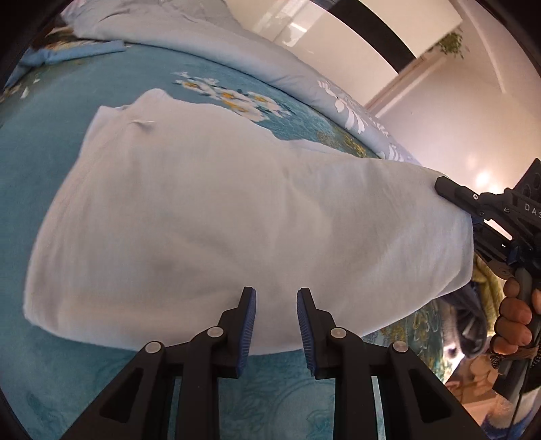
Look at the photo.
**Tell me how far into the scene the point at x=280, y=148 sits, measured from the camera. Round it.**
~0.20 metres.

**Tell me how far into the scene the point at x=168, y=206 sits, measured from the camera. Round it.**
~0.12 metres.

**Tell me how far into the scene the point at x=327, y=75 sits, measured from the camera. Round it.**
~1.33 metres.

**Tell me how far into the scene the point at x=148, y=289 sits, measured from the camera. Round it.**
~0.10 metres.

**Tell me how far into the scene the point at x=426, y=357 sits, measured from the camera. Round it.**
~0.23 metres.

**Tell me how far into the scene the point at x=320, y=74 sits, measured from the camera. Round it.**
~0.98 metres.

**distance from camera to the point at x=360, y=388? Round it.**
~0.05 metres.

